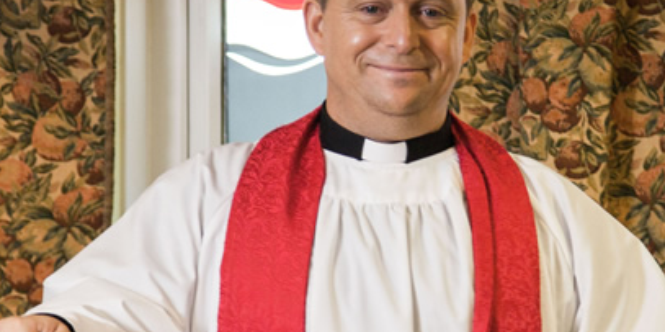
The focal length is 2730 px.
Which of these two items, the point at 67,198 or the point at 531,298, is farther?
the point at 67,198

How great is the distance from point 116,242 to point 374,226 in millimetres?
429

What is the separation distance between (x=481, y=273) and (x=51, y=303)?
2.28 feet

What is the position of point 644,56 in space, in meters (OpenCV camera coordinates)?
(0.71, -0.25, 6.25)

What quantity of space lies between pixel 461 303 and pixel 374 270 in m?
0.15

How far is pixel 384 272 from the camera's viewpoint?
4391 mm

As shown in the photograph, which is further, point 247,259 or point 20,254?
point 20,254

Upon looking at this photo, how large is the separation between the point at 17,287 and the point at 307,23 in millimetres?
1915

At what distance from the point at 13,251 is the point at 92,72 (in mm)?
465

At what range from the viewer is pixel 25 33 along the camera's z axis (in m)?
6.55

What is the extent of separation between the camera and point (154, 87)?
682 cm

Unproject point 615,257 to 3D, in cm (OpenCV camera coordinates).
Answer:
(47, 15, 455)

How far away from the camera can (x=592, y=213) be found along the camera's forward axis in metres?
4.65

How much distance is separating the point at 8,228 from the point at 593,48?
1477mm

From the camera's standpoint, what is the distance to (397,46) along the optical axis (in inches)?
177

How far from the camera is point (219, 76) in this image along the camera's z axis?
6824mm

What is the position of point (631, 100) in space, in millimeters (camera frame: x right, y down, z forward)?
(685, -150, 6264)

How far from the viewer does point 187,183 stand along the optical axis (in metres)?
4.68

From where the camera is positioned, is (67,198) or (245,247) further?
(67,198)

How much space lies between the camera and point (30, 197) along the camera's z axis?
651 cm

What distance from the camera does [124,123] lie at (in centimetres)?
672
